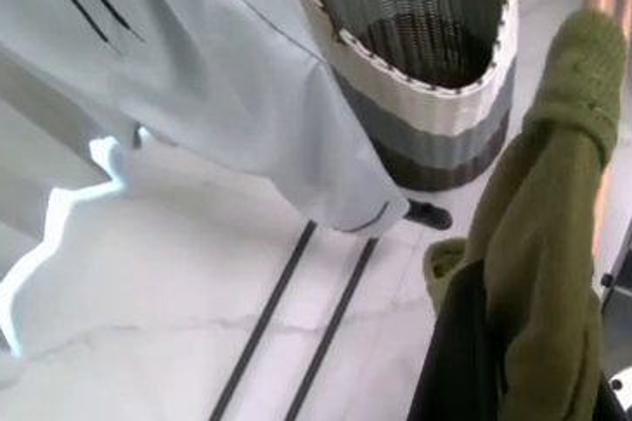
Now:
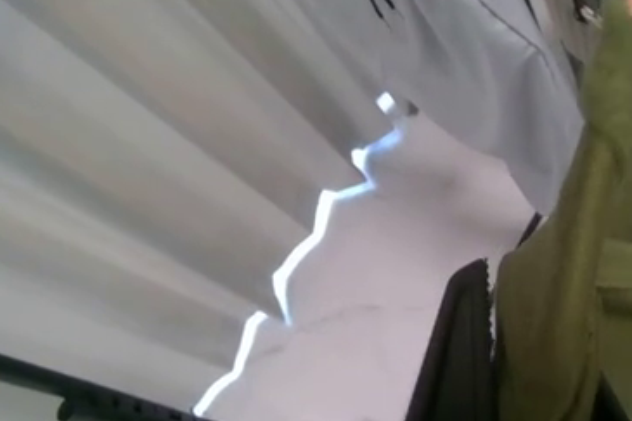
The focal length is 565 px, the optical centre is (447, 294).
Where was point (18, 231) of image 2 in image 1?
out of view
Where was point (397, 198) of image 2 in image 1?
[152, 199]
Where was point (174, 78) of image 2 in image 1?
out of view
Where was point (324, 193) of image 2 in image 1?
[56, 194]
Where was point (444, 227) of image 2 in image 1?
[209, 235]
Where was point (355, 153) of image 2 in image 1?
[95, 146]
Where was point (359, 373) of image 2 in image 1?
[117, 405]
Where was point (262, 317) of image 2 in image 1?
out of view
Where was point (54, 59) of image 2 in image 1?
out of view
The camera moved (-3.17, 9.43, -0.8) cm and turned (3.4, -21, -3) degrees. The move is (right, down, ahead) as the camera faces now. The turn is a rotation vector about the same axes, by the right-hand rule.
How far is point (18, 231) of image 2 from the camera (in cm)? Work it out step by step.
In image 1: out of view, so can't triangulate
Depth by eye ≈ 97.0 cm
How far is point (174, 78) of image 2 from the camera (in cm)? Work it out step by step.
In image 1: out of view, so can't triangulate
Depth by eye ≈ 108.9 cm
